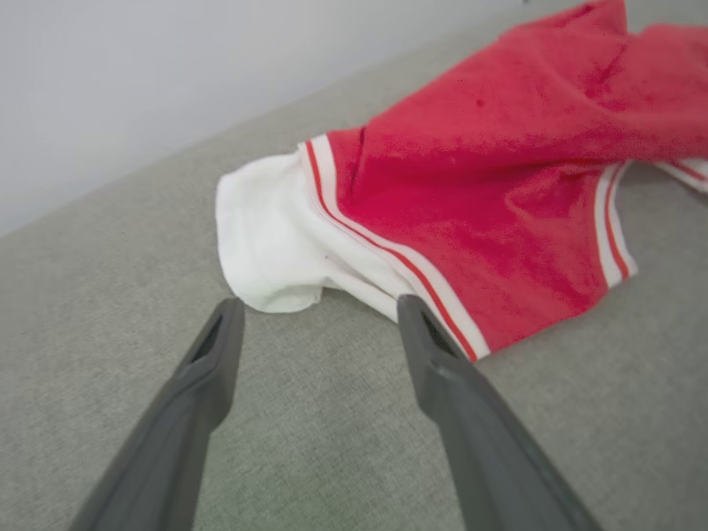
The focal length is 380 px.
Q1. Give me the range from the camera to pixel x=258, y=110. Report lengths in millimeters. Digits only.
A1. 511

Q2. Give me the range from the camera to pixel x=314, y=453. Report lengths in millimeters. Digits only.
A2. 171

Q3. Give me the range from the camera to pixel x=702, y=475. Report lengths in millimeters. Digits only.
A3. 167

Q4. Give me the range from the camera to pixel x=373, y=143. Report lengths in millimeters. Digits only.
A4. 226

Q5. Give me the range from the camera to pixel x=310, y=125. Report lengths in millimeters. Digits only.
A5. 330

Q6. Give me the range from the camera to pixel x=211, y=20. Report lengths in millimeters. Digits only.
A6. 411

